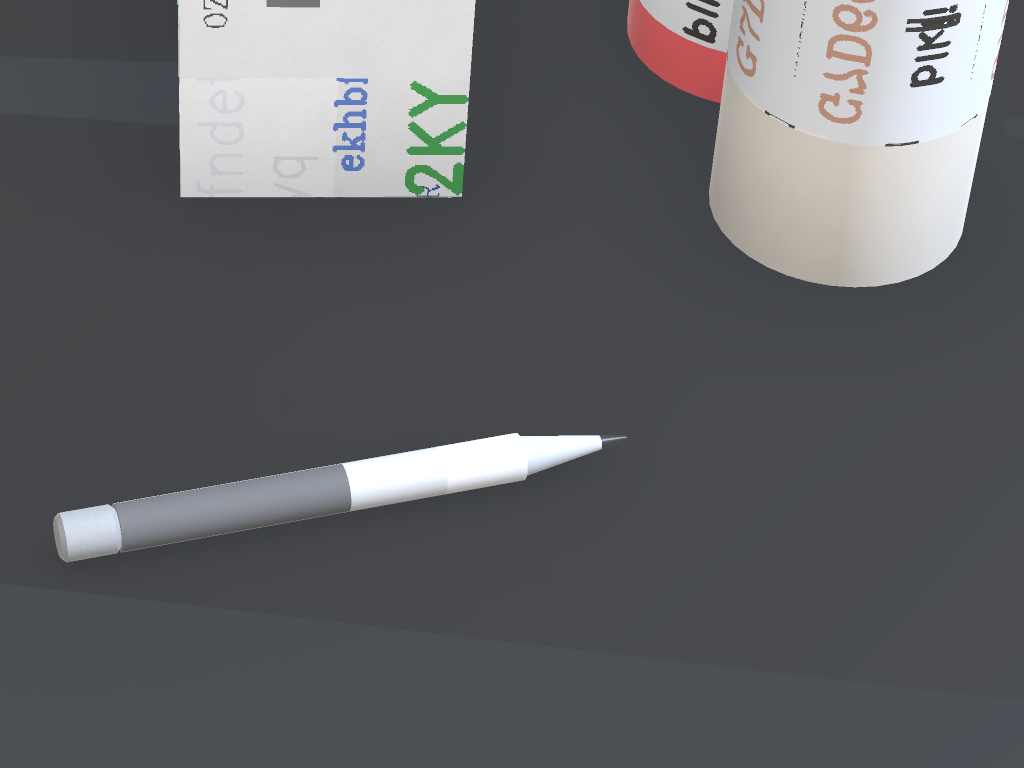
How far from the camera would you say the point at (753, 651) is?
0.640 meters

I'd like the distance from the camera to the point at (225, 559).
0.650 meters

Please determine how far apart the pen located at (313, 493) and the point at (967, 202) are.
0.181 meters

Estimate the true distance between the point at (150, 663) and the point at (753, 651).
0.120 meters

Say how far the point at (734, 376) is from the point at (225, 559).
0.125 meters

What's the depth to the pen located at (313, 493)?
0.654 meters

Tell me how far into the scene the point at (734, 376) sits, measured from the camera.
0.703 meters

